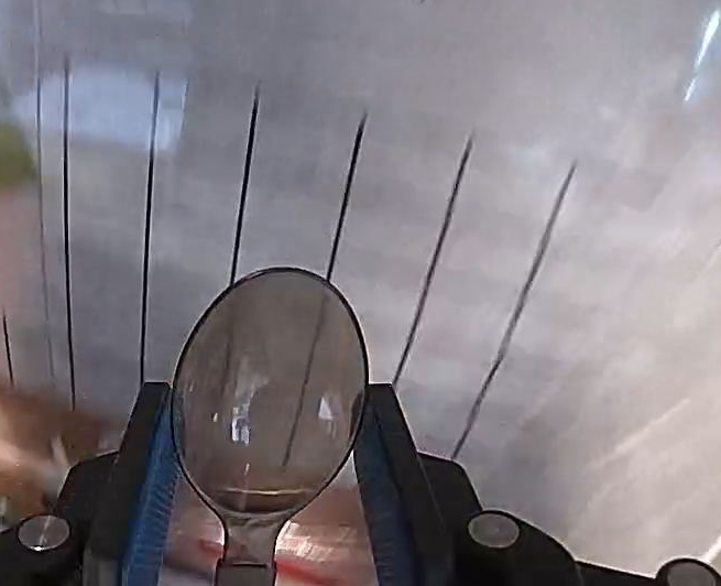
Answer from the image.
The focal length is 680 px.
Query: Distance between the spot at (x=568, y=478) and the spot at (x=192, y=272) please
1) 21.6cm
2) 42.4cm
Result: 1
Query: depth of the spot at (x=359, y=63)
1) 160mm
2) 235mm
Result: 2
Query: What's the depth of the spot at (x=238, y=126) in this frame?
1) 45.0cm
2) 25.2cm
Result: 2
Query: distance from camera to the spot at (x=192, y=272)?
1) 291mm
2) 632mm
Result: 1
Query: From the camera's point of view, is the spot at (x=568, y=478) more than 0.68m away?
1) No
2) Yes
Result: 1
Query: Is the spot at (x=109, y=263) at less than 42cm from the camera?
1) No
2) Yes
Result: 2
